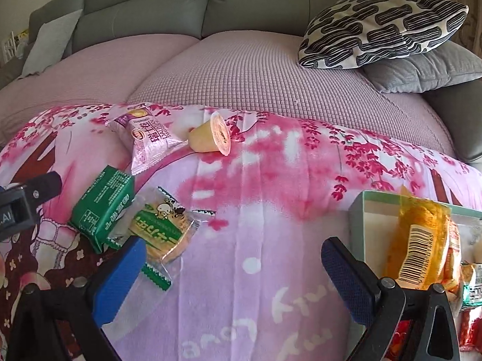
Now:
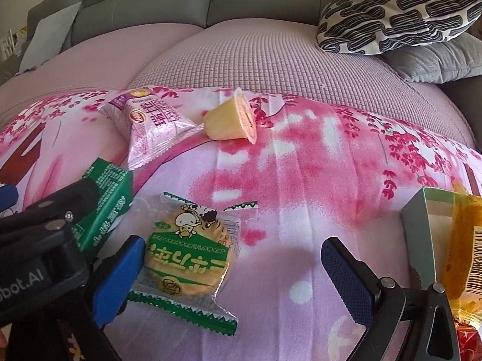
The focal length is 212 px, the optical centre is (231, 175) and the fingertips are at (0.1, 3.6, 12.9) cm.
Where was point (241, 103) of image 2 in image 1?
[216, 124]
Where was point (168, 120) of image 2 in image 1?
[161, 137]
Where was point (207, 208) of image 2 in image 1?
[180, 204]
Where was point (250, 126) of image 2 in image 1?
[224, 142]
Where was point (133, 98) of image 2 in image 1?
[134, 118]
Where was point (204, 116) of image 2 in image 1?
[190, 132]
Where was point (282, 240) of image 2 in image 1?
[240, 227]
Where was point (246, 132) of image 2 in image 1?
[219, 147]
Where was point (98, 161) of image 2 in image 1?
[108, 168]
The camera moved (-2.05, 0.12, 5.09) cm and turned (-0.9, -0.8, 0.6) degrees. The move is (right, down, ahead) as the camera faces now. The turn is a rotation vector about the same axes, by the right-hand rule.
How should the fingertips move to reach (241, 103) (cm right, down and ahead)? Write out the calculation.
In image 1: (216, 124)
Lens distortion: small
With the camera's turn undone = (216, 124) rotated by (0.9, 0.8, -0.6) degrees = (218, 121)
Shift in x = 218 - 241 = -23 px
Pixels from centre = 218 - 231 = -13 px
Depth = (focal length * move right - pixels from centre * move ahead) / shift = (212 * (-2.05) - (-13) * 5.09) / (-23) = (-434.6 - (-66.17)) / (-23) = -368.43 / (-23) = 16.0 cm
Right of the camera ~ 0.7 cm
Down from the camera ~ -5.7 cm
From the fingertips = (right, down, depth) - fingertips = (0.7, -5.7, 16.0) - (0.1, 3.6, 12.9) = (0.6, -9.3, 3.1) cm
Would the fingertips close on that exact spot? no
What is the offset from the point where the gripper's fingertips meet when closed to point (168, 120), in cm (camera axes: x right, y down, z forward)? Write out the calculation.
In image 1: (161, 137)
Lens distortion: too large to triangulate
Estimated depth ~ 15.3 cm
Right of the camera ~ -4.9 cm
Down from the camera ~ -4.3 cm
From the fingertips = (right, down, depth) - fingertips = (-4.9, -4.3, 15.3) - (0.1, 3.6, 12.9) = (-5.0, -7.9, 2.4) cm
Would the fingertips close on that exact spot? no
